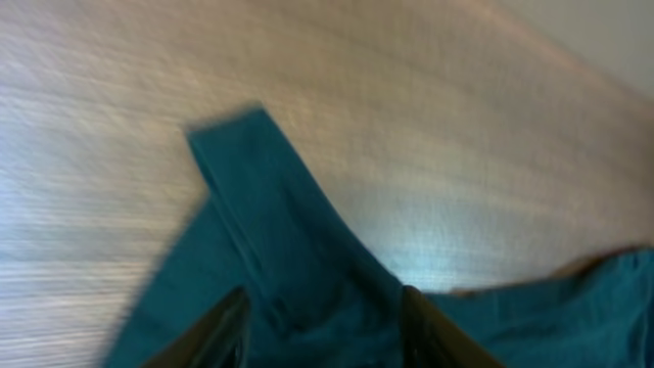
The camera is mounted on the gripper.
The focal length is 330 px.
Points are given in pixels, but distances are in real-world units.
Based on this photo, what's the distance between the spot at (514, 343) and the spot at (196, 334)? ~263 millimetres
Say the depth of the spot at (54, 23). The depth is 139 millimetres.
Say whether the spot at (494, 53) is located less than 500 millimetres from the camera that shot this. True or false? true
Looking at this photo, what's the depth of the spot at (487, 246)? Around 248 millimetres.
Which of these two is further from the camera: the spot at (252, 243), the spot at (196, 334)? I'd go with the spot at (252, 243).
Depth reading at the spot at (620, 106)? I'd say 385 millimetres.
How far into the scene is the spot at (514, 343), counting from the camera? I'd say 247 millimetres.
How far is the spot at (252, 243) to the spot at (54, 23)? That's roughly 129 millimetres.
